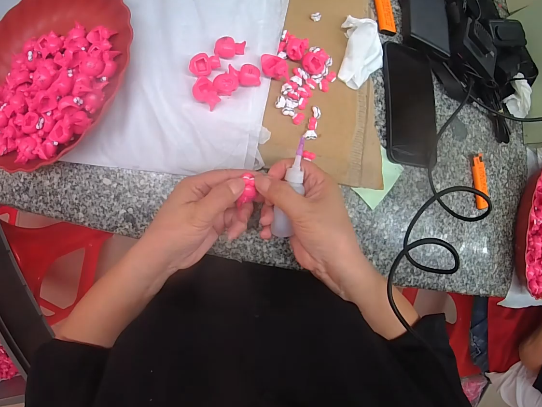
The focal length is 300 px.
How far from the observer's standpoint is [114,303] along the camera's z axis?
10.05 inches

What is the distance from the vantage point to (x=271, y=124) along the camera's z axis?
313 mm

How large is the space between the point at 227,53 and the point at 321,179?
0.17 metres

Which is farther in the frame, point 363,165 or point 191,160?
point 363,165

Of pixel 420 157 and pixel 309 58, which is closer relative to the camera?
pixel 309 58

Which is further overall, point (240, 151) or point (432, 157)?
point (432, 157)

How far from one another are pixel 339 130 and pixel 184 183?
0.601 feet

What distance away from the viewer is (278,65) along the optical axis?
0.928ft

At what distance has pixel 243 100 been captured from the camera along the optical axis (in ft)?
0.99

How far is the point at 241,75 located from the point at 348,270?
0.712ft

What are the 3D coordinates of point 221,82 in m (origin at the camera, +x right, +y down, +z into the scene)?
(-0.045, -0.118, 0.270)

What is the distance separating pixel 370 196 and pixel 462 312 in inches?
29.29

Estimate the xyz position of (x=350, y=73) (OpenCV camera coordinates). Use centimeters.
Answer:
(9.7, -15.3, 32.0)

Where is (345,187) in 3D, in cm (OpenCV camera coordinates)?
(8.7, -1.9, 34.1)

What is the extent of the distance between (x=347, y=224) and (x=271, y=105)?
14.8cm

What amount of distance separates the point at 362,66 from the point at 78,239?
2.913ft

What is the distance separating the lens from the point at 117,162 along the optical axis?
0.976 ft

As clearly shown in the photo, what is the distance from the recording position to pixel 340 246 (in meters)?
0.25

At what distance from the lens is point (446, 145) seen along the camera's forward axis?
361mm

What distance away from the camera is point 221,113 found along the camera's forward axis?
300 mm

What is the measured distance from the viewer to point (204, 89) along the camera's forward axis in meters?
0.29
